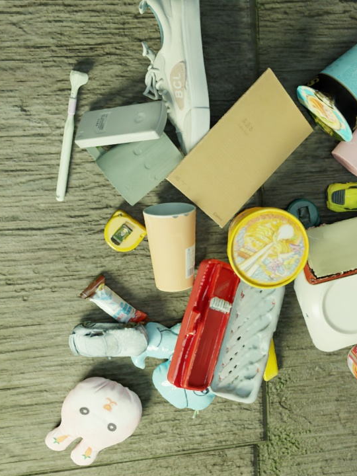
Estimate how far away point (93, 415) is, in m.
0.93
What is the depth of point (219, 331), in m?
0.91
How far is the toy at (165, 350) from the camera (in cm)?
97.1
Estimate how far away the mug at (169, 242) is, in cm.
91.7
